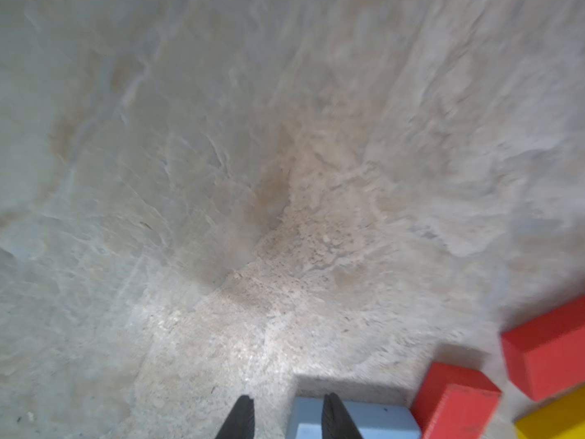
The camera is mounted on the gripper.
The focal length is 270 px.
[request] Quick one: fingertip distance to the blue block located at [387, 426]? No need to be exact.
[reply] around 0.06 m
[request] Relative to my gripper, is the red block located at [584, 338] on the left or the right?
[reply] right
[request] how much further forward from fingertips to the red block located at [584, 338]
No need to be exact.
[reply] around 0.03 m
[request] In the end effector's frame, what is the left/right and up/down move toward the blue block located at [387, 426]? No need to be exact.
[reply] 0.04 m right; 0.04 m down
